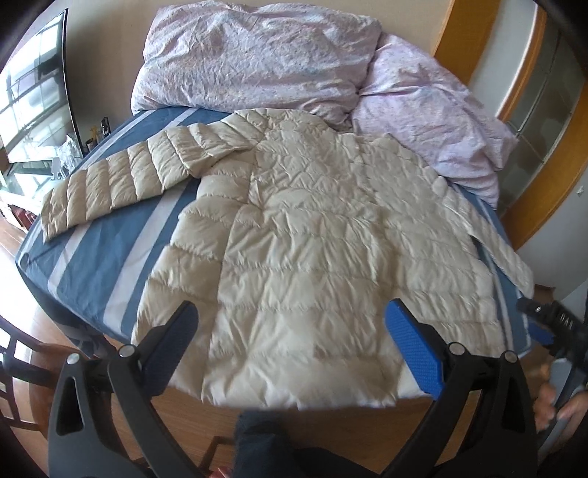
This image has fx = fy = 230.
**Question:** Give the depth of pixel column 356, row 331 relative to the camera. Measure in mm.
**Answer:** 205 mm

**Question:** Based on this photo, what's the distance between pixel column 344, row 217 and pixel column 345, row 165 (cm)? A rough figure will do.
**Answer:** 16 cm

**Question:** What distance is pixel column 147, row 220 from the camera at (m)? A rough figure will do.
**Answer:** 0.26 m

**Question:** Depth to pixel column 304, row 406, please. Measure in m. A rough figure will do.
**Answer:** 0.15 m

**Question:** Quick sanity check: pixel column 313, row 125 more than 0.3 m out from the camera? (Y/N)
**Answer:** Y

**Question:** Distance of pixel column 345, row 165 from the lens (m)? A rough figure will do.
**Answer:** 0.40 m

